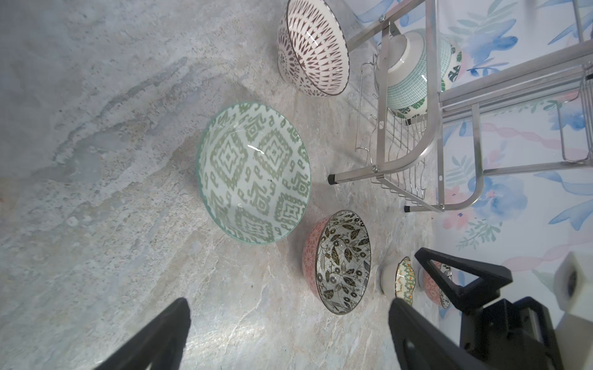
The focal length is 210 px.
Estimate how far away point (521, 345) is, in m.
0.162
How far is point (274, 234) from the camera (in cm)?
19.6
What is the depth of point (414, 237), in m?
0.565
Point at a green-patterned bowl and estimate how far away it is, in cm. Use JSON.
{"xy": [253, 173], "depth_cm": 23.6}
